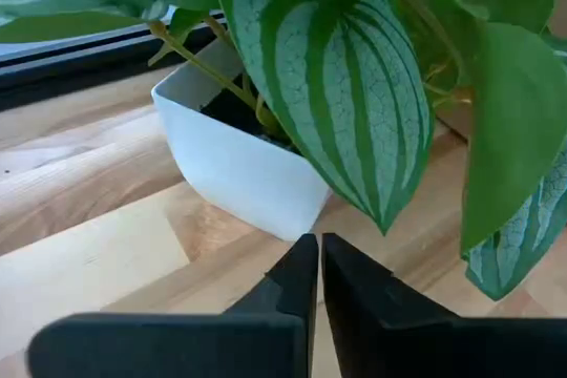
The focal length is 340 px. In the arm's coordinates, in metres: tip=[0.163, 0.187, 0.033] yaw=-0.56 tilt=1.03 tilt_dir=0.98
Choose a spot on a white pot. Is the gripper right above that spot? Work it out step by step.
White pot: at (250, 177)
Spot straight below the gripper: (319, 251)
Gap right in the picture ≈ -0.026 m
Gap up in the picture ≈ 0.043 m
Picture right, in the arm's axes = (cos(yaw), sin(yaw)) = (cos(-0.56), sin(-0.56)) = (0.847, -0.531)
Picture up, in the arm's axes = (-sin(yaw), cos(yaw)) = (0.531, 0.847)
Move = gap right × picture right + gap up × picture up = -0.026 × (0.847, -0.531) + 0.043 × (0.531, 0.847) = (0.001, 0.050) m
New position = tip + move = (0.163, 0.187) + (0.001, 0.050) = (0.164, 0.237) m
Distance to move = √(0.001² + 0.050²) = 0.050 m
Lined up (within 0.02 m)? 0.050 ≥ 0.02, so no
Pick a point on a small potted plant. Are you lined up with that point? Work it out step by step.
Small potted plant: at (341, 69)
Spot straight below the gripper: (319, 251)
Gap right in the picture ≈ 0.000 m
Gap up in the picture ≈ 0.017 m
Picture right, in the arm's axes = (cos(yaw), sin(yaw)) = (cos(-0.56), sin(-0.56)) = (0.847, -0.531)
Picture up, in the arm's axes = (-sin(yaw), cos(yaw)) = (0.531, 0.847)
Move = gap right × picture right + gap up × picture up = 0.000 × (0.847, -0.531) + 0.017 × (0.531, 0.847) = (0.009, 0.014) m
New position = tip + move = (0.163, 0.187) + (0.009, 0.014) = (0.172, 0.201) m
Distance to move = √(0.009² + 0.014²) = 0.017 m
Lined up (within 0.02 m)? 0.017 < 0.02, so yes
